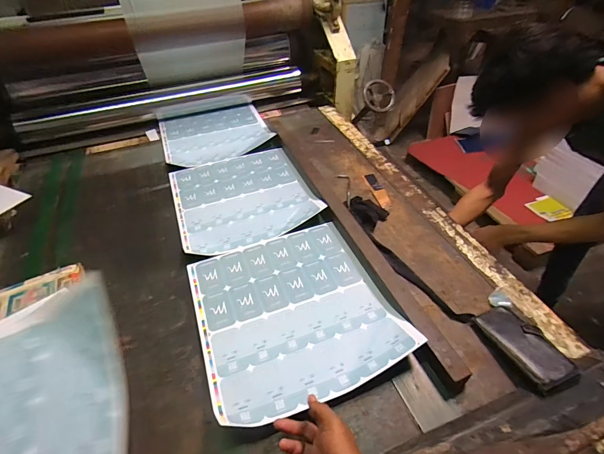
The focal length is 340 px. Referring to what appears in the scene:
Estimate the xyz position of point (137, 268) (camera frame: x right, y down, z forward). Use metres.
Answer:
(-0.366, 0.093, 0.765)

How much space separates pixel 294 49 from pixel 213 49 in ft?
1.287

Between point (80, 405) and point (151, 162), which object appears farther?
point (151, 162)

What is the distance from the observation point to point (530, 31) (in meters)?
0.729

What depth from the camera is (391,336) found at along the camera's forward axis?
24.07 inches

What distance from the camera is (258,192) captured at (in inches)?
38.32

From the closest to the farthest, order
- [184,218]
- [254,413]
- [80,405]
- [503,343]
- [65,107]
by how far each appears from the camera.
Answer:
[80,405] → [254,413] → [503,343] → [184,218] → [65,107]

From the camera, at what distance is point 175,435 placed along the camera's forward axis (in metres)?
0.526

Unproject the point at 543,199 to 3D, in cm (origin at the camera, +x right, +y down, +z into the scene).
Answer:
(139.1, -15.8, 198.0)

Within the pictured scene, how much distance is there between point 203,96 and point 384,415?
1223 millimetres

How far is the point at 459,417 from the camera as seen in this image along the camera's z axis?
53.6 cm

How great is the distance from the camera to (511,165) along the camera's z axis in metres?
1.069

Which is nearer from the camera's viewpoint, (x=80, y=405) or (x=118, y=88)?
(x=80, y=405)

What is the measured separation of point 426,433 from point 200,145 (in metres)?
1.026

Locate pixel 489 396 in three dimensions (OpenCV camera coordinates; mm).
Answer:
(303, 274, 555)

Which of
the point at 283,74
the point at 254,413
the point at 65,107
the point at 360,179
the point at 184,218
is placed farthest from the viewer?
the point at 283,74

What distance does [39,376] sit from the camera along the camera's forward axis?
1.359 feet

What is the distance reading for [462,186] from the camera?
207.2cm

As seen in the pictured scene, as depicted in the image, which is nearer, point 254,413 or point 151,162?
point 254,413

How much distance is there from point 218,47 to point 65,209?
76.3cm

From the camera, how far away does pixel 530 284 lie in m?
1.634

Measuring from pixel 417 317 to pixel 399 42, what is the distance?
2.144 m

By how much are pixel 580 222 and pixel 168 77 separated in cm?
133.1
